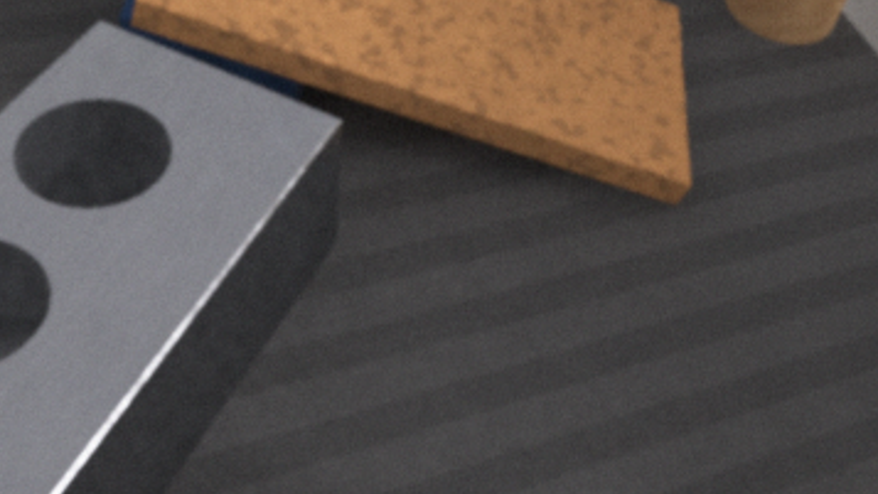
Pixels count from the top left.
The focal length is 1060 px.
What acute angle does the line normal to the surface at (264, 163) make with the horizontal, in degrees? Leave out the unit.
90
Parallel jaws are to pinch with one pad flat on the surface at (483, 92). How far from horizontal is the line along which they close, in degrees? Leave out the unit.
76
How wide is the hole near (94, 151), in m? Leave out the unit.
0.026
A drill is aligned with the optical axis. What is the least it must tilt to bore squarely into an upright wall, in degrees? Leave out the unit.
52
